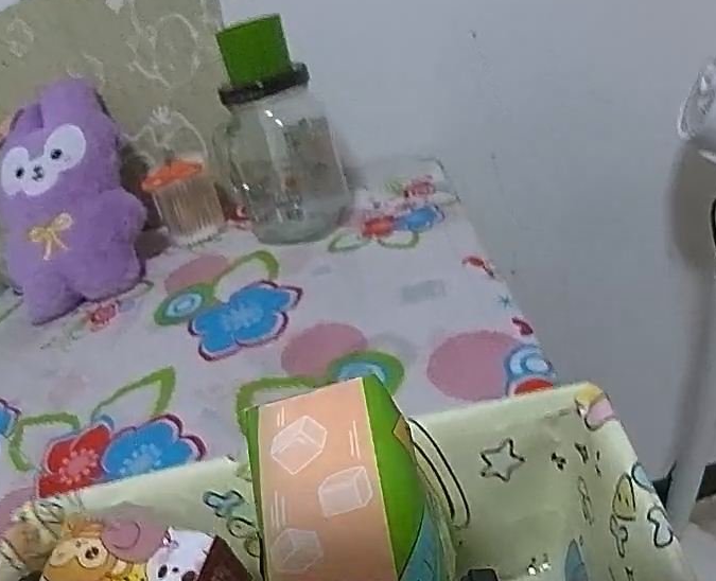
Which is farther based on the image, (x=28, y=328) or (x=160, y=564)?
(x=28, y=328)

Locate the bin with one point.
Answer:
(603, 538)

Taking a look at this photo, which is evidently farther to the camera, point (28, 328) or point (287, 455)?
point (28, 328)

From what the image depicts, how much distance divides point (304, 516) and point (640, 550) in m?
0.103

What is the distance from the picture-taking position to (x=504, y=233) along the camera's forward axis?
715mm

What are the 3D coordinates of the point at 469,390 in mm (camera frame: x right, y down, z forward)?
(59, 52, 340)

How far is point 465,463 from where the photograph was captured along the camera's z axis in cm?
19.2

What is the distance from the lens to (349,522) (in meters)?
0.083

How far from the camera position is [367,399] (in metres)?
0.100

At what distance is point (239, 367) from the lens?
40.6cm

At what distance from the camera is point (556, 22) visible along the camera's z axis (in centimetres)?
60.4

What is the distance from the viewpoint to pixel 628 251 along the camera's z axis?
2.427ft

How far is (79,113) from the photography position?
55.3 cm

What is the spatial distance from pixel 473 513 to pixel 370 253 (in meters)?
0.313

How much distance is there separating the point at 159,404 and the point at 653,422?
753mm

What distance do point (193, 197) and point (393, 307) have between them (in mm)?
249

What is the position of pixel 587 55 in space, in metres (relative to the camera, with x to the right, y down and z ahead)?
(0.229, -0.253, 0.621)

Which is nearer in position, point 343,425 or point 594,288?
point 343,425
